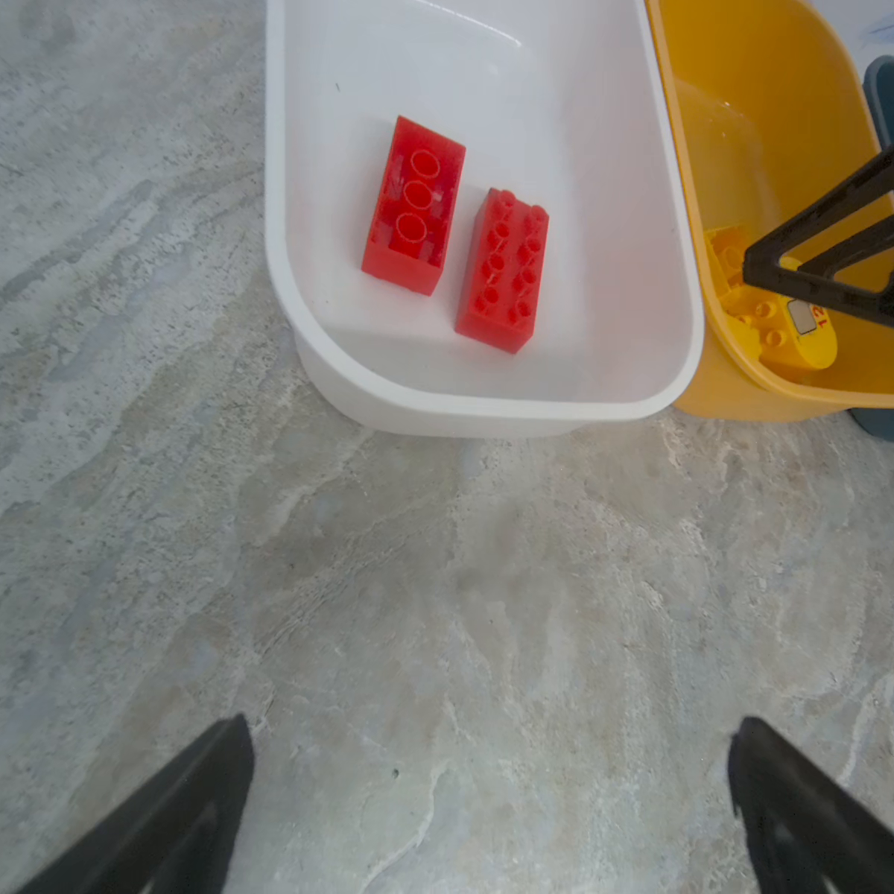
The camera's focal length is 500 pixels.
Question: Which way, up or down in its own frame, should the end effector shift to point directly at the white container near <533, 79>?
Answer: up

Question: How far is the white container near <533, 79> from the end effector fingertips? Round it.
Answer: ~31 cm

